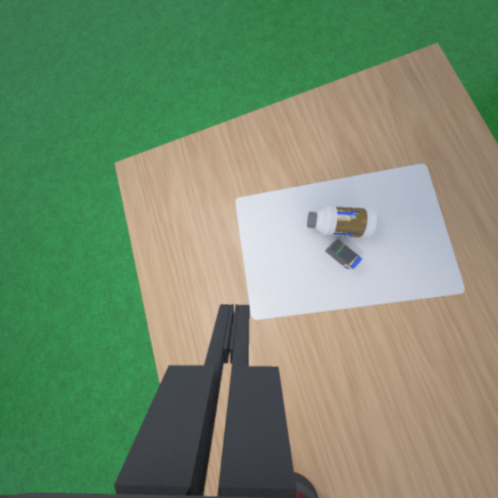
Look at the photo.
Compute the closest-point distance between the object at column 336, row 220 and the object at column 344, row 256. 0.8 cm
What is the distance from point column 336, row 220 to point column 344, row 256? 6.3 cm
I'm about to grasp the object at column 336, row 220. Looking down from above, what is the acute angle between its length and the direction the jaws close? 5°
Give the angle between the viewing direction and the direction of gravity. 10°
